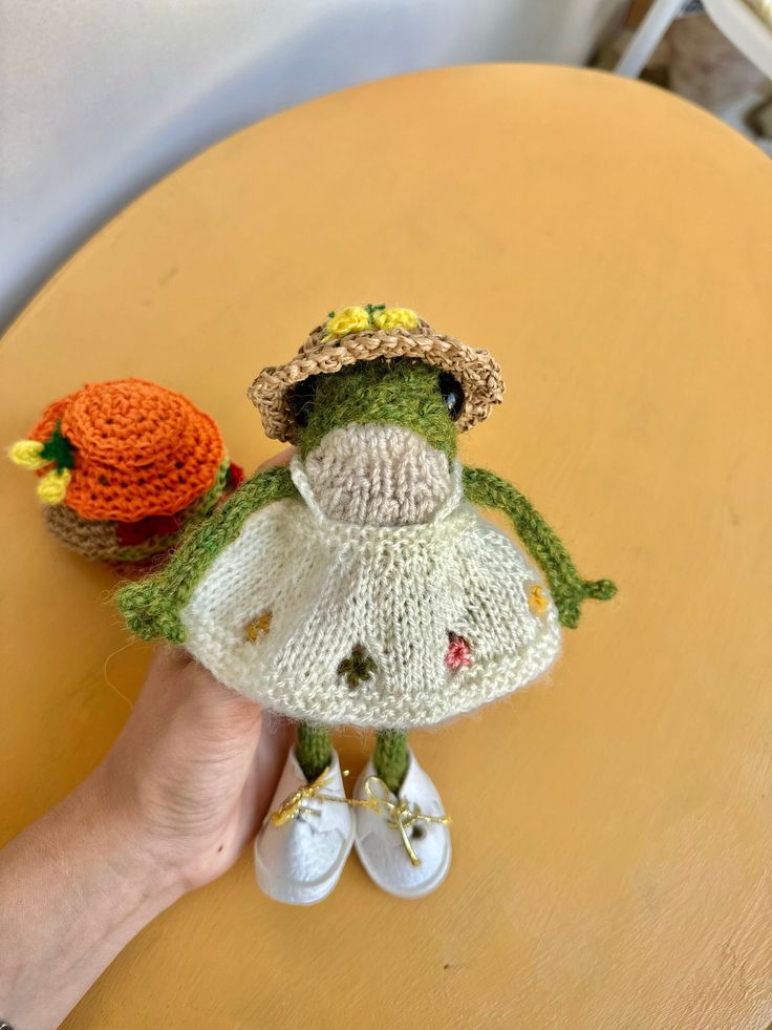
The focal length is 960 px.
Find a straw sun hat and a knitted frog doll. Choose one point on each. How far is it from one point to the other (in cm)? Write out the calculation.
Straw sun hat: at (367, 347), depth ≈ 28.3 cm
Knitted frog doll: at (366, 590), depth ≈ 28.1 cm
Difference in the image plane ≈ 7.2 cm
Depth difference = 28.3 − 28.1 = 0.2 cm
Straight-line distance = √(difference in the image plane² + depth difference²) = √(7.2² + 0.2²) = 7.2 cm
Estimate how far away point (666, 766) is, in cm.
38.9
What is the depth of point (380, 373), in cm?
29.5
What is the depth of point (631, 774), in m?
0.39
